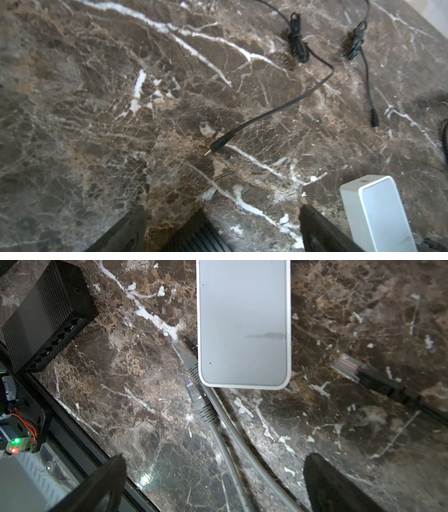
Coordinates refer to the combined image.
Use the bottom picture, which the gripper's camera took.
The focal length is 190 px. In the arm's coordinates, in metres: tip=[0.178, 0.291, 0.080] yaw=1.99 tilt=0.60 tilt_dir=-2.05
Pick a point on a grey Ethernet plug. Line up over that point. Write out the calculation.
Grey Ethernet plug: at (197, 399)
Going straight down, the gripper lands at: (246, 420)
Offset right in the image ≈ -0.042 m
Offset up in the image ≈ 0.016 m
Image right, in the arm's axes = (cos(yaw), sin(yaw)) = (cos(1.99), sin(1.99)) = (-0.407, 0.913)
Image up, in the arm's axes = (-sin(yaw), cos(yaw)) = (-0.913, -0.407)
Move = offset right × image right + offset up × image up = -0.042 × (-0.407, 0.913) + 0.016 × (-0.913, -0.407) = (0.002, -0.045) m
New position = tip + move = (0.178, 0.291) + (0.002, -0.045) = (0.180, 0.246) m
Length of the move = √(0.002² + (-0.045)²) = 0.045 m
Already lined up (within 0.02 m)? 0.045 ≥ 0.02, so no
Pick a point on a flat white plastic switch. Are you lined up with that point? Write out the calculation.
Flat white plastic switch: at (244, 309)
Going straight down, the gripper lands at: (246, 420)
Offset right in the image ≈ 0.004 m
Offset up in the image ≈ 0.085 m
Image right, in the arm's axes = (cos(yaw), sin(yaw)) = (cos(1.99), sin(1.99)) = (-0.407, 0.913)
Image up, in the arm's axes = (-sin(yaw), cos(yaw)) = (-0.913, -0.407)
Move = offset right × image right + offset up × image up = 0.004 × (-0.407, 0.913) + 0.085 × (-0.913, -0.407) = (-0.079, -0.031) m
New position = tip + move = (0.178, 0.291) + (-0.079, -0.031) = (0.099, 0.260) m
Length of the move = √((-0.079)² + (-0.031)²) = 0.085 m
Lined up (within 0.02 m)? 0.085 ≥ 0.02, so no
